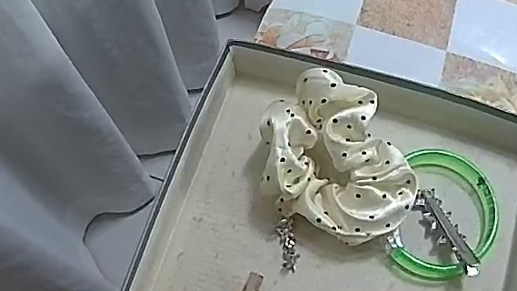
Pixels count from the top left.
[request] How much does the cream dotted scrunchie measure along its longest side (inches)? Format: JSON
[reply] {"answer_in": 3.7}
[request] To pick up the cream dotted scrunchie, how wide is it across (inches)? Format: JSON
[reply] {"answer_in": 2.5}
[request] the depth at the cream dotted scrunchie (inches)? Format: JSON
[reply] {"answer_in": 12.0}
